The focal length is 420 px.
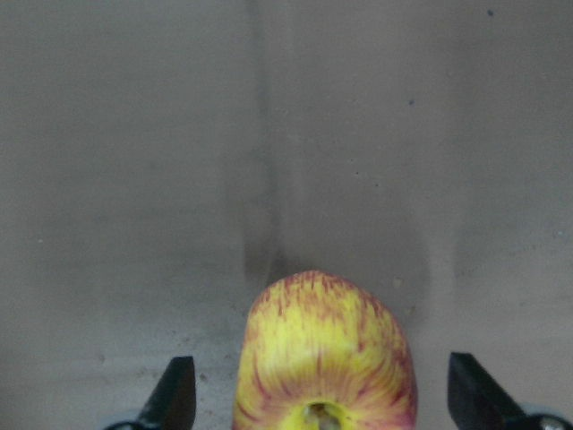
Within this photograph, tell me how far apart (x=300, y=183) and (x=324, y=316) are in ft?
0.219

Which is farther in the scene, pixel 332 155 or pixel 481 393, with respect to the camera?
pixel 332 155

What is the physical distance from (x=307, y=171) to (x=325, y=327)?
0.242ft

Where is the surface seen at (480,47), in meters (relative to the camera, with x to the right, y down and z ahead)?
(0.079, -0.070, 0.171)

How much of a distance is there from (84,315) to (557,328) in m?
0.211

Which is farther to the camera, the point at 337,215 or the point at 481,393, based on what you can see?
the point at 337,215

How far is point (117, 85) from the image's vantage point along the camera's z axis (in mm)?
175

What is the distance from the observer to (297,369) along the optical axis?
0.400 feet

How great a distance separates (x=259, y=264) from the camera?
182 mm

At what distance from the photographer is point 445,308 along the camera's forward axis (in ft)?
0.599

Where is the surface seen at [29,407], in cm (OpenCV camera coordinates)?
(-12.0, 8.9, 19.3)

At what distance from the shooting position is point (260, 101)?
0.175m

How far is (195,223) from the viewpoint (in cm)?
18.1

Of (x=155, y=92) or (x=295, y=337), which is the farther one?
(x=155, y=92)

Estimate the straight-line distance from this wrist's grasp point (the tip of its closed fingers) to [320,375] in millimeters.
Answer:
41

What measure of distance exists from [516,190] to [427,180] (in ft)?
0.125

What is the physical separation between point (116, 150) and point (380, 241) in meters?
0.120

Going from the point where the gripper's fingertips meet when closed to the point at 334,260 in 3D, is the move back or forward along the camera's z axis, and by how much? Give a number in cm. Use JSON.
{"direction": "forward", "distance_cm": 2.1}

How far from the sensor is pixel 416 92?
0.173 m

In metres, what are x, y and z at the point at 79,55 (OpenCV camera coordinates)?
(-0.088, -0.068, 0.175)

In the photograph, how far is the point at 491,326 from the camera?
18.3 centimetres

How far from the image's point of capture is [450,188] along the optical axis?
17.7 cm

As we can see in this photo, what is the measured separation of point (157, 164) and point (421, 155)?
11.3 centimetres

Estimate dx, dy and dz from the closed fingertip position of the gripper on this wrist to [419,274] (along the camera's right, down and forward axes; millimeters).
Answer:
(45, -32, 21)

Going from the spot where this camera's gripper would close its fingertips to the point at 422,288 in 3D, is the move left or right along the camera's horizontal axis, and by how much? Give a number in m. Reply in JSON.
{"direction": "right", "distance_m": 0.047}
